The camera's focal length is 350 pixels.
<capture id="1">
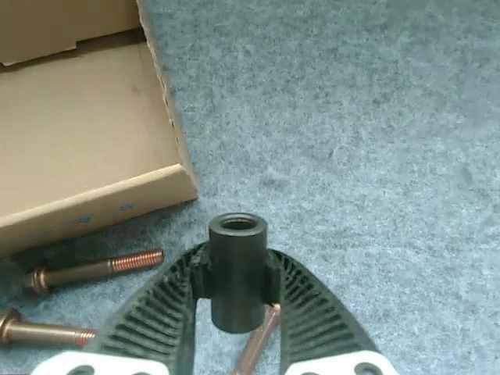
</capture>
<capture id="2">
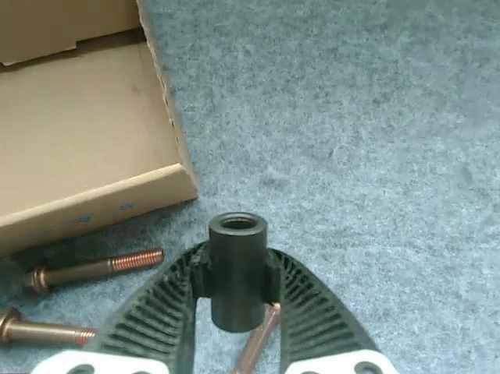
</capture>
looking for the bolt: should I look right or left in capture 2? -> left
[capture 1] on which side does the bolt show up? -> left
